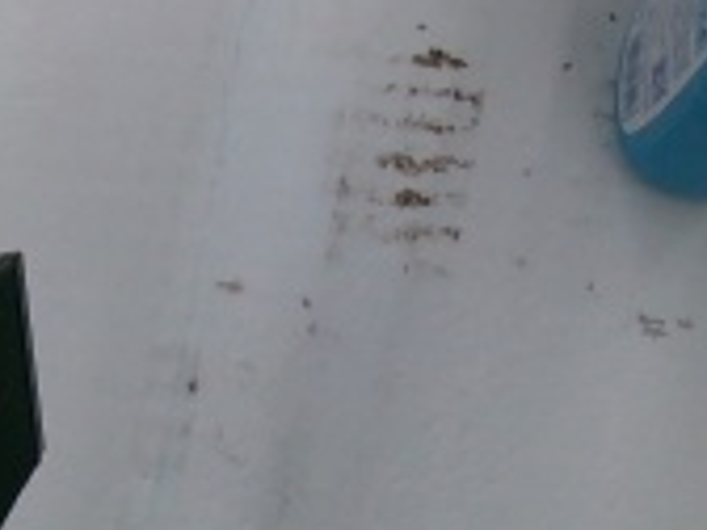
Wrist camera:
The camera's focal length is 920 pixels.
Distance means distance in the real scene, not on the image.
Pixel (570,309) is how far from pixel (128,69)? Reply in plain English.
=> 6 inches
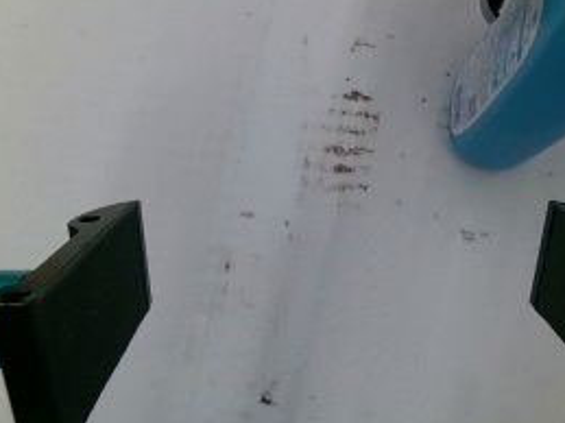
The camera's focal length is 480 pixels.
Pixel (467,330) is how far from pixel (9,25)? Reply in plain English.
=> 13 inches
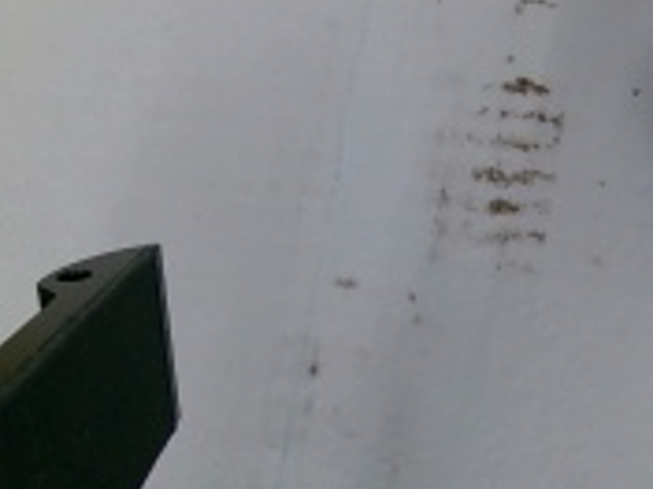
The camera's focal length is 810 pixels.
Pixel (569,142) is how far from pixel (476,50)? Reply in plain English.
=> 2 inches
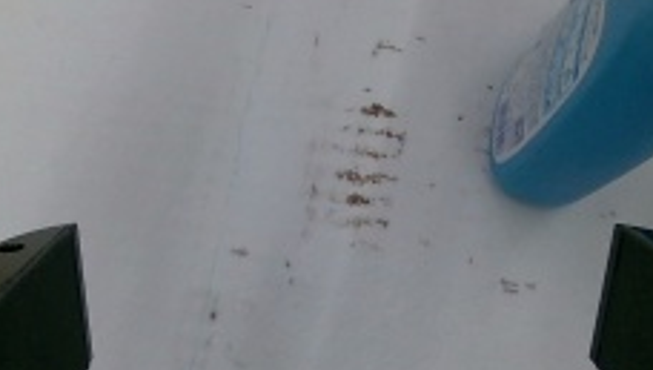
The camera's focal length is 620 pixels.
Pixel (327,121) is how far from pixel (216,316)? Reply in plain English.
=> 4 inches
